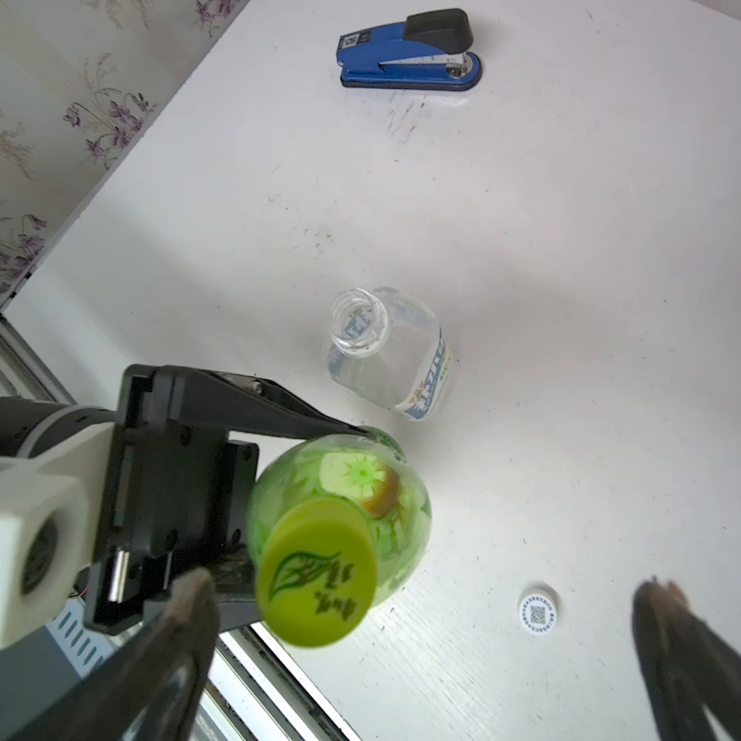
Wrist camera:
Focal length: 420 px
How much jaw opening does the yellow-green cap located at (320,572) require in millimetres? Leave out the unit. 29
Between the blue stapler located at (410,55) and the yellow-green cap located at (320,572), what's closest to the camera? yellow-green cap
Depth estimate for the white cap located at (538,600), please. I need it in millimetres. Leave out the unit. 336
